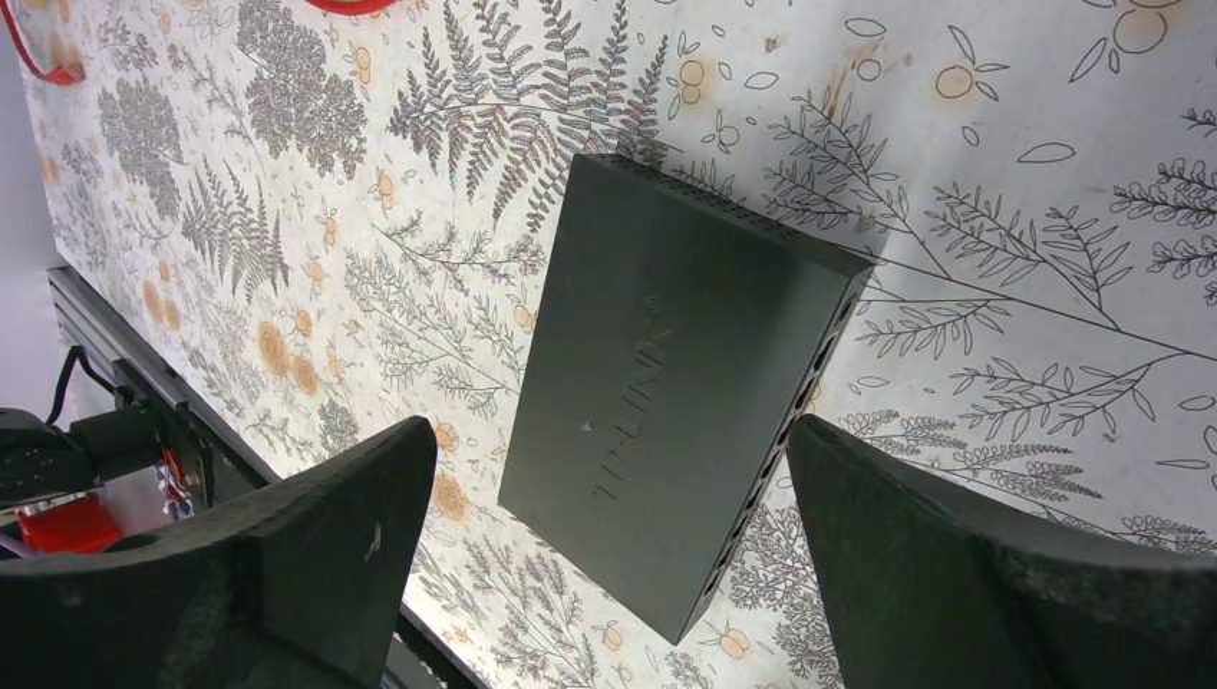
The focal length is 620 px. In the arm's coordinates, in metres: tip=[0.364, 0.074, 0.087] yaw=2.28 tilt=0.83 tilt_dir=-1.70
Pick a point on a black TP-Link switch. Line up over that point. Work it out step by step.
Black TP-Link switch: at (699, 300)
Going straight down, the gripper lands at: (722, 366)
Gap right in the picture ≈ -0.009 m
Gap up in the picture ≈ 0.021 m
Picture right, in the arm's axes = (cos(yaw), sin(yaw)) = (cos(2.28), sin(2.28)) = (-0.651, 0.759)
Picture up, in the arm's axes = (-sin(yaw), cos(yaw)) = (-0.759, -0.651)
Move = gap right × picture right + gap up × picture up = -0.009 × (-0.651, 0.759) + 0.021 × (-0.759, -0.651) = (-0.010, -0.021) m
Goal = tip + move = (0.364, 0.074) + (-0.010, -0.021) = (0.354, 0.053) m
Distance to move = √((-0.010)² + (-0.021)²) = 0.023 m
Lined up before the move (within 0.02 m)? 0.023 ≥ 0.02, so no
